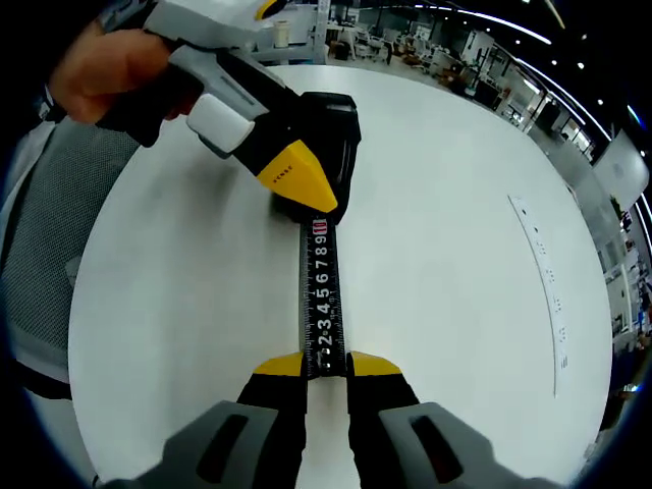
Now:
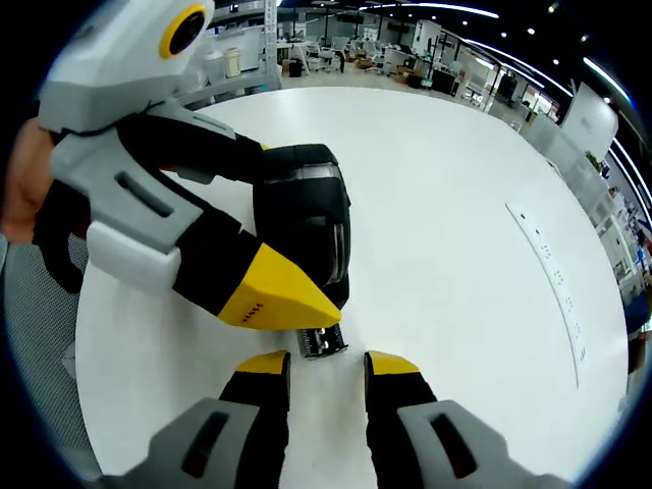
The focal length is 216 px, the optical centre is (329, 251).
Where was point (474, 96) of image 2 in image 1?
[514, 115]
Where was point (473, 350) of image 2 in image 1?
[453, 300]
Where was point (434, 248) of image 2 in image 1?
[431, 207]
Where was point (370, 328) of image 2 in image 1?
[362, 249]
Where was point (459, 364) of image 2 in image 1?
[438, 307]
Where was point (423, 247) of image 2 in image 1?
[421, 203]
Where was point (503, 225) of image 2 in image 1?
[503, 213]
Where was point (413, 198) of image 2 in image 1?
[421, 167]
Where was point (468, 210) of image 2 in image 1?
[470, 190]
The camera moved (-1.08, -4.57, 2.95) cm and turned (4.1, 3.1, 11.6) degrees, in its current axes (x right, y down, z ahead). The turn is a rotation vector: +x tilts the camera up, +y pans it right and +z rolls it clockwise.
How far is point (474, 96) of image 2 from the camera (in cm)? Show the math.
Match in image 1: (514, 115)
Lens distortion: too large to triangulate
Depth by eye: about 318.4 cm
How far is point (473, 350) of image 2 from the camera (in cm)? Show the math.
Match in image 1: (453, 300)
Lens distortion: too large to triangulate
Depth by eye: about 12.7 cm
